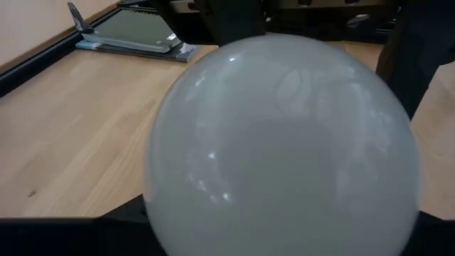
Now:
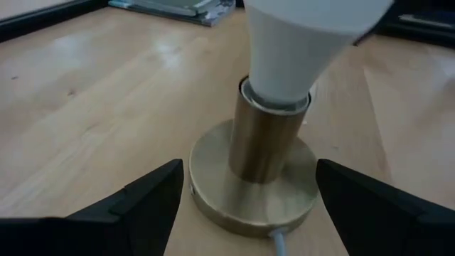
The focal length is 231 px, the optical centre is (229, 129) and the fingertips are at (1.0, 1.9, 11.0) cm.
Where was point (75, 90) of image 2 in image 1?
[38, 188]
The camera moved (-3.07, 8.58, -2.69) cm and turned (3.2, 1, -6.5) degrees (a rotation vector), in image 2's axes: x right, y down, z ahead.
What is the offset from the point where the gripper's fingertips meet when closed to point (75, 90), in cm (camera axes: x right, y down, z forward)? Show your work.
Match in image 1: (38, 188)
Lens distortion: small
Corrected for the turn = (38, 188) rotated by (-3.2, -1, 6.5) degrees = (22, 180)
Disparity in y = 180 − 90 = 90 px
Pixels from centre = 180 − 129 = 51 px
Depth = (focal length × move down − pixels from centre × move ahead) ÷ disparity = (231 × 8.58 − 51 × (-2.69)) ÷ 90 = (1981.98 − (-137.19)) ÷ 90 = 2119.17 ÷ 90 = 23.5 cm
Right of the camera ≈ -15.9 cm
Down from the camera ≈ -4.1 cm
Offset = (right, down, depth) − fingertips = (-15.9, -4.1, 23.5) − (1.0, 1.9, 11.0) = (-16.9, -6.0, 12.5) cm
Between the fingers? no
